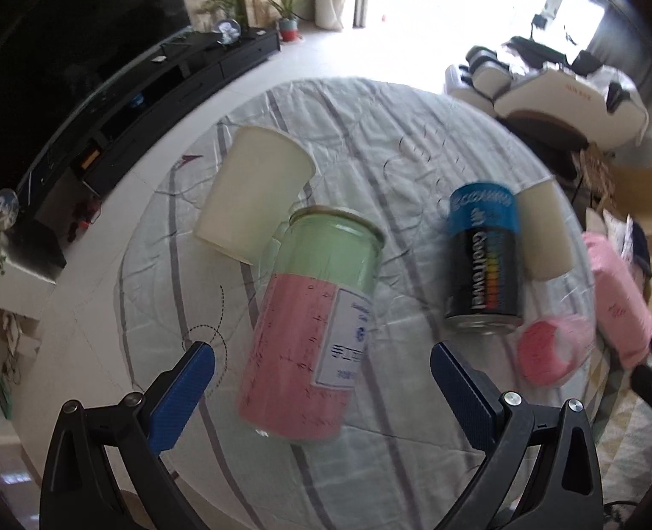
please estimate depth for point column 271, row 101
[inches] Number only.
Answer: 10.6
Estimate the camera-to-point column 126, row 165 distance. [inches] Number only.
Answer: 41.3
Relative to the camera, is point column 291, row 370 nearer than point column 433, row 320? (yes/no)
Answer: Yes.
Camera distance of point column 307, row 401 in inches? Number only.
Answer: 4.6
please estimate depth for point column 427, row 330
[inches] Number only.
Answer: 7.6
